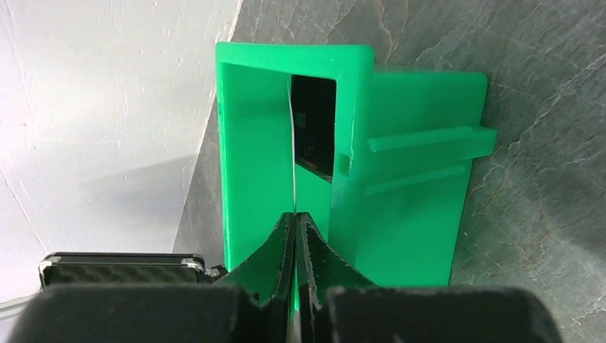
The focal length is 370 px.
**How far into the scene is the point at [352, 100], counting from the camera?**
107 mm

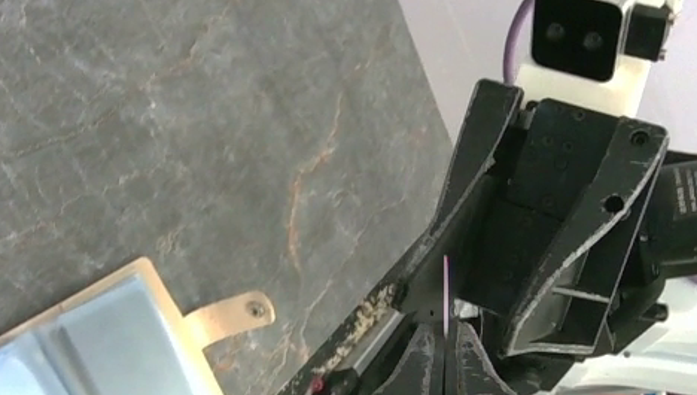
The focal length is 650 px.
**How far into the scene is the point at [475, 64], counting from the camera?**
735 mm

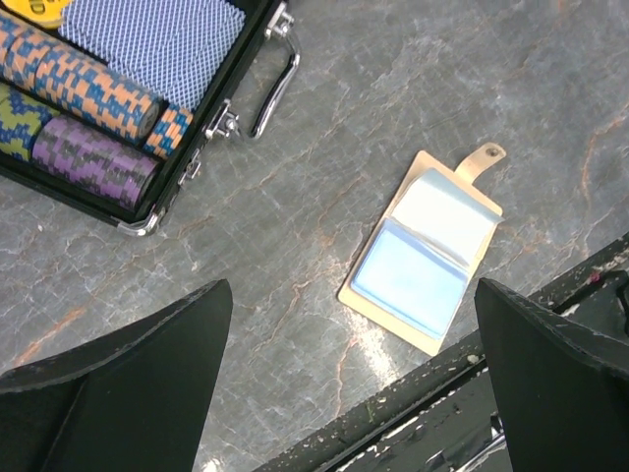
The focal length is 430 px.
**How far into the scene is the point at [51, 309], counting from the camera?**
314 mm

